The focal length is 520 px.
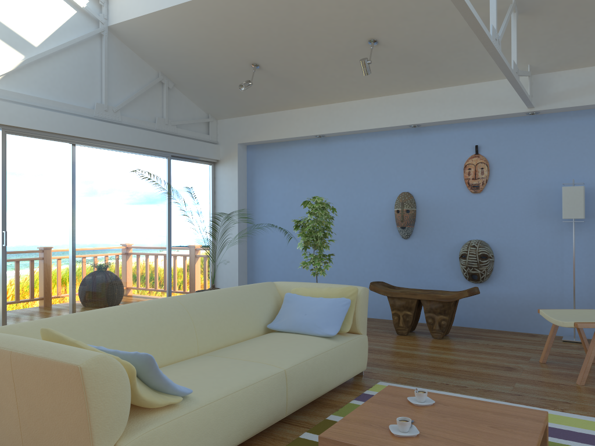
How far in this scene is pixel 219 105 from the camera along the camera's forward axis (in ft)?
21.9

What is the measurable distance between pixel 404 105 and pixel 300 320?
3.15 meters

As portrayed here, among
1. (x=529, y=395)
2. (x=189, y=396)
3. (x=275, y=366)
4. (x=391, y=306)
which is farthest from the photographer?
(x=391, y=306)

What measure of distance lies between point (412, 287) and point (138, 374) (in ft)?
13.9

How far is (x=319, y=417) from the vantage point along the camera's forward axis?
9.63 feet

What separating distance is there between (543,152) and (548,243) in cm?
91

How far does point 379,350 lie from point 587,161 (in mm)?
2713

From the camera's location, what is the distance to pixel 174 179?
6463mm

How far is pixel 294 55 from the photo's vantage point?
17.8 feet

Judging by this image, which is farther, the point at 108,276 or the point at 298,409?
the point at 108,276

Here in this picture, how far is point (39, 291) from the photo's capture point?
4872mm

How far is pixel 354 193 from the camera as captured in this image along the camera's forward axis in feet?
20.4

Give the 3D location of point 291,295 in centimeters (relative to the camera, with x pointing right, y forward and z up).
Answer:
(-4, 380, -53)

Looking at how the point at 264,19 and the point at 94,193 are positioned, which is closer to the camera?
the point at 264,19

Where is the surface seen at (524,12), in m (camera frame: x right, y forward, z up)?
(1.89, 4.30, 1.76)

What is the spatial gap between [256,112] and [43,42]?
2.59 metres

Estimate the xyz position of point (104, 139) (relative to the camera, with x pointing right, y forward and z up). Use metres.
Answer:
(-2.03, 5.43, 0.89)

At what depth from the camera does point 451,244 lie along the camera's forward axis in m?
5.61

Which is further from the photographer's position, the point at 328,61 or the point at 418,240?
the point at 418,240

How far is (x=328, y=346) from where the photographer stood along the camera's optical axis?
322 centimetres

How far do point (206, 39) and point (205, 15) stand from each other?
0.37 metres

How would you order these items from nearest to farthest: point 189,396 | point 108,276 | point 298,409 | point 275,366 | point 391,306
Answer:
point 189,396 → point 275,366 → point 298,409 → point 391,306 → point 108,276

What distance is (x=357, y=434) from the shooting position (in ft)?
7.15
